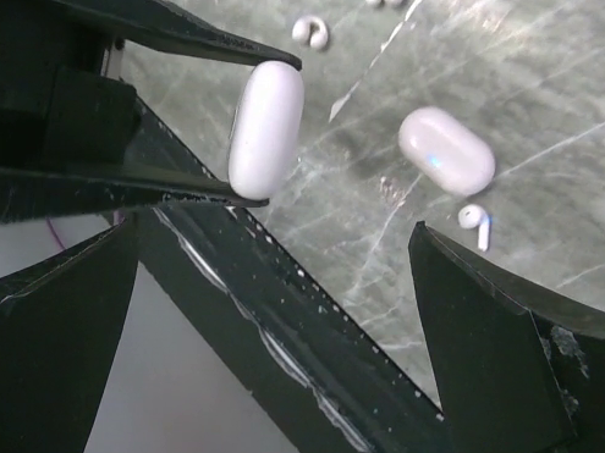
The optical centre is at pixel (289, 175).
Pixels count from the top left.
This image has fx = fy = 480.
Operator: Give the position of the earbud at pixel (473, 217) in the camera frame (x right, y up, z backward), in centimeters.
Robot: (11.9, -2.7, -31.0)
